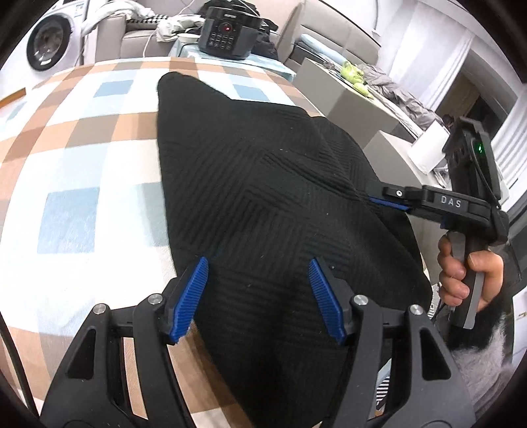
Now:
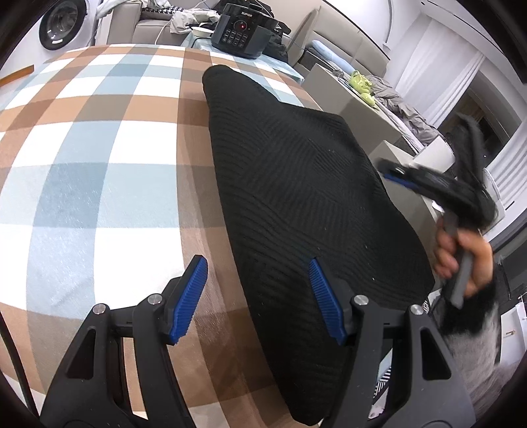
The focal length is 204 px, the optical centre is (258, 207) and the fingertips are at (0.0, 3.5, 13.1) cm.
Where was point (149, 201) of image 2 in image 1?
[140, 222]
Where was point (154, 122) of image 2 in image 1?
[141, 141]
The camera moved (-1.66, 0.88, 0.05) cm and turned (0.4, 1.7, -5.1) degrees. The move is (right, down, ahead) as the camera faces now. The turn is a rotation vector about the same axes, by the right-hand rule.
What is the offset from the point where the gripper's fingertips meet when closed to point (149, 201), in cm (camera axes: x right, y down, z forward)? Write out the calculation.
Match in image 1: (140, 222)
Lens distortion: too large to triangulate
Depth by eye ~ 14.7 cm
Right of the camera ~ -8.8 cm
Down from the camera ~ -0.5 cm
From the fingertips = (right, down, depth) - fingertips = (-8.8, -0.5, 14.7) - (0.0, 3.5, 13.1) = (-8.8, -4.0, 1.6) cm
Between the fingers? no
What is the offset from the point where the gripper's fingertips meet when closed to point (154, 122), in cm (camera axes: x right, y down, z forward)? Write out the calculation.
Match in image 1: (141, 141)
Lens distortion: too large to triangulate
Depth by eye ~ 19.9 cm
Right of the camera ~ -12.0 cm
Down from the camera ~ -9.8 cm
From the fingertips = (right, down, depth) - fingertips = (-12.0, -9.8, 19.9) - (0.0, 3.5, 13.1) = (-12.0, -13.3, 6.8) cm
Between the fingers? no
